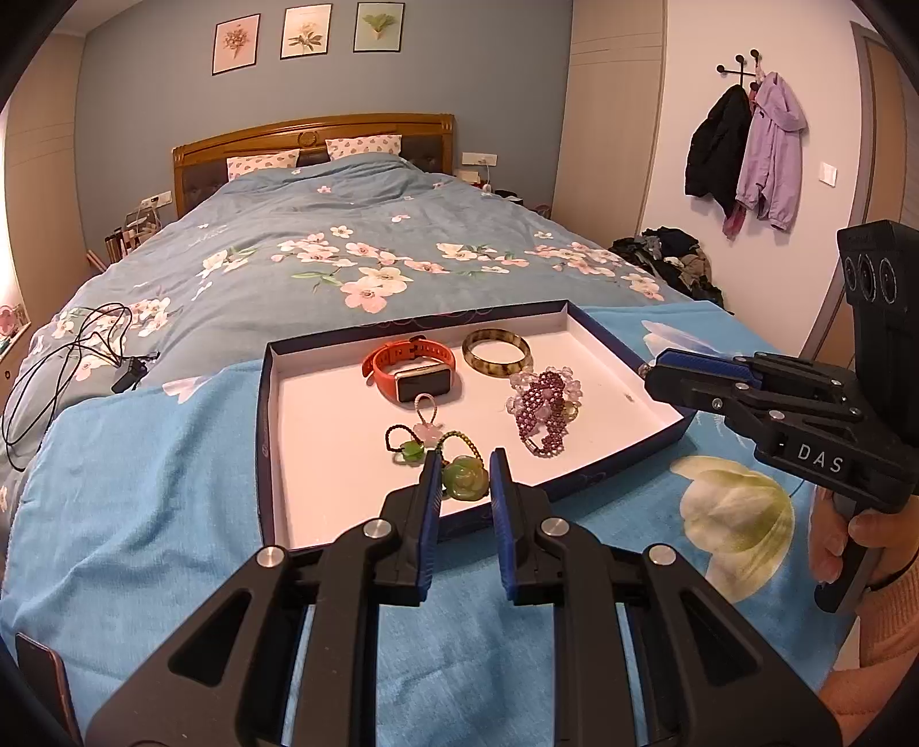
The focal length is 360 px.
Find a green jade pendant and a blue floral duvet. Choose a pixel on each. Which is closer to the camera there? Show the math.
Green jade pendant: pixel (466, 480), depth ~ 12.0 cm
Blue floral duvet: pixel (345, 242), depth ~ 75.7 cm
Compare the depths: 12.0 < 75.7
Closer to the camera: green jade pendant
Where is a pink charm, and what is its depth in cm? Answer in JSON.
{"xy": [427, 431], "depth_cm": 23.4}
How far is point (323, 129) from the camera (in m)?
1.604
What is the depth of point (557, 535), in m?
0.075
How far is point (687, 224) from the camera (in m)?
1.469
